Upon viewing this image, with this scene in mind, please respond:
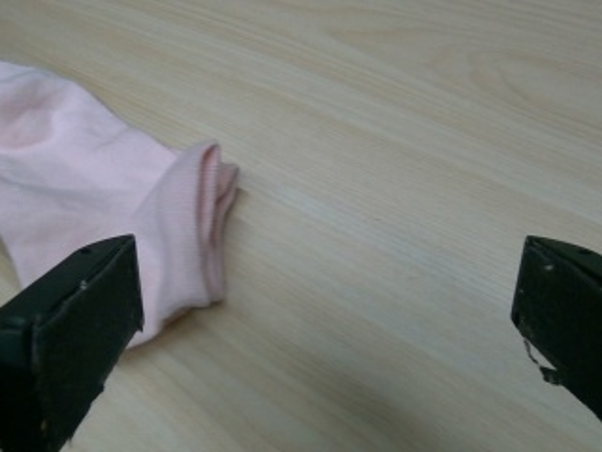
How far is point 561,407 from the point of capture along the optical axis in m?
0.139

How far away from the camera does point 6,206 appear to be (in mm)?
177

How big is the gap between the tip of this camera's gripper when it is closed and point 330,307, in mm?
54

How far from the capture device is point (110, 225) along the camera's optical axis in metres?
0.178

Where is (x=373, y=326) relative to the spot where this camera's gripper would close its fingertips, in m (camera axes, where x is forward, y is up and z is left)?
(0.043, -0.032, -0.021)

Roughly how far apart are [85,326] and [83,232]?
12.4cm

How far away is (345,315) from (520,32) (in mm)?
180

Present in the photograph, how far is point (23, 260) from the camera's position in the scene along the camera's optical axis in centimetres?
17.0

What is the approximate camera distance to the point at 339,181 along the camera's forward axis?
18.5 cm

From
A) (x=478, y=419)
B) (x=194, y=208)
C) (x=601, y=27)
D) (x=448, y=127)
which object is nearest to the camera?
(x=478, y=419)

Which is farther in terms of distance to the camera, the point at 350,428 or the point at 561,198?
the point at 561,198

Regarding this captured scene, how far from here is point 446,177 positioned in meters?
0.182

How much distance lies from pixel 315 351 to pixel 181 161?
0.095m

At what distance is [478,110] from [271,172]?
10.4cm

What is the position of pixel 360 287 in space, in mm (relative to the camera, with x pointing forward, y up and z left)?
(163, -24, -23)

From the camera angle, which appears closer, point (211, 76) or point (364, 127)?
point (364, 127)

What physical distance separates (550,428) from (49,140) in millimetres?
245

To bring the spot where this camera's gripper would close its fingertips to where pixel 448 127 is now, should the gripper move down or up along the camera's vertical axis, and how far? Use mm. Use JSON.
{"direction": "up", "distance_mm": 53}

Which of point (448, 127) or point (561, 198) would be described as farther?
point (448, 127)

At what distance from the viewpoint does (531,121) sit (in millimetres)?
192

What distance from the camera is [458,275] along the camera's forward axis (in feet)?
0.531

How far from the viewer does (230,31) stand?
0.237 m

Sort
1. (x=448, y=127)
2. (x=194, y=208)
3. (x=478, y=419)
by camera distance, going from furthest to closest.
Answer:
(x=448, y=127)
(x=194, y=208)
(x=478, y=419)

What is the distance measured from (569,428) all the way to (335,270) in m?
0.094

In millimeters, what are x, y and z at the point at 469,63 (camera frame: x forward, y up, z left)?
(212, 84, -87)

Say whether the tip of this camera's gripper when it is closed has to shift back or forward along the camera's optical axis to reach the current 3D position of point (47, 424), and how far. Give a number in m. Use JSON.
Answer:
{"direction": "back", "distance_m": 0.052}

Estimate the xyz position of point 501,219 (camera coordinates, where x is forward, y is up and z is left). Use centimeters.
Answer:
(17.1, 0.3, -8.3)
